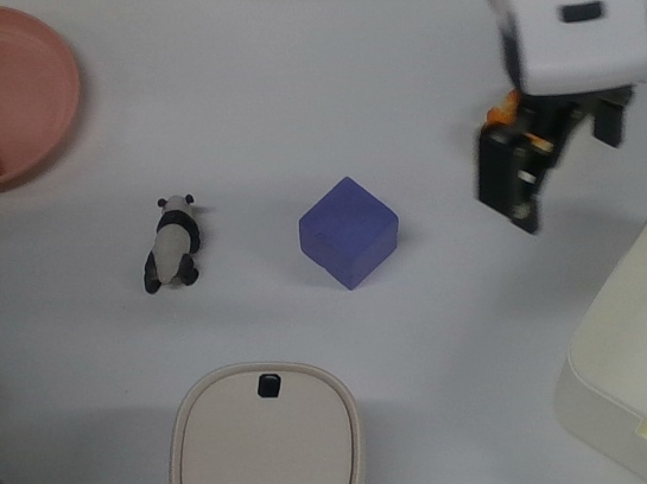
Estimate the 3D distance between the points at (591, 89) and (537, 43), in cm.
9.1
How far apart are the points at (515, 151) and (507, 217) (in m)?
0.086
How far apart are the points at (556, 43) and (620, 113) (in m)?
0.197
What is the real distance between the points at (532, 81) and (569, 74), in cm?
1.8
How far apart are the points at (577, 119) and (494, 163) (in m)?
0.059
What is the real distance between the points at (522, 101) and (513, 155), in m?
0.033
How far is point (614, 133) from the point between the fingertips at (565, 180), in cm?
4.6
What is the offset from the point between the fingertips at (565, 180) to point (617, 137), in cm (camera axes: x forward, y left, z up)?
0.0, -3.5, 3.0
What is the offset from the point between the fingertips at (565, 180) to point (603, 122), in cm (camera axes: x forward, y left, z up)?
-0.1, -2.5, 3.9
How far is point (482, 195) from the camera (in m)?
0.656
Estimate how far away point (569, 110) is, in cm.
62.8
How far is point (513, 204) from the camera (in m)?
0.646
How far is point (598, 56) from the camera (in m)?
0.510
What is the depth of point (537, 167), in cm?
64.8
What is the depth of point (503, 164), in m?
0.617
